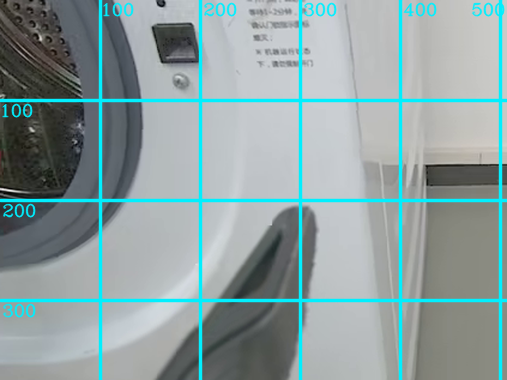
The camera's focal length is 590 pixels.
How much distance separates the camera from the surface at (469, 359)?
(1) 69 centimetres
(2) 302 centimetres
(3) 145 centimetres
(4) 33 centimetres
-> 1
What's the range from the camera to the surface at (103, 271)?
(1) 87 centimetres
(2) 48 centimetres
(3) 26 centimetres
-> 2
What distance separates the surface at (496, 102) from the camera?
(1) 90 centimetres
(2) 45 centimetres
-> 1
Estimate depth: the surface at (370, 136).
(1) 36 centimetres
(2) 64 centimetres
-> 1
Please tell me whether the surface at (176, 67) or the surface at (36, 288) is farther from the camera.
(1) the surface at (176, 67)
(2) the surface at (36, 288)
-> 2
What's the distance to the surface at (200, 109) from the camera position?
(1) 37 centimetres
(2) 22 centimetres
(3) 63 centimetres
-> 1
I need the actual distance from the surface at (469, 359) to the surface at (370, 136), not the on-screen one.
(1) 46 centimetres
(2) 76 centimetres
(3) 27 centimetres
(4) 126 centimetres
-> 1
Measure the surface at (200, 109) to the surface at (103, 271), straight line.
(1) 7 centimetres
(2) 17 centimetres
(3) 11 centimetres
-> 2
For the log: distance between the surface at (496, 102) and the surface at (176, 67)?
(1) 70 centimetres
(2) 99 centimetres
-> 1
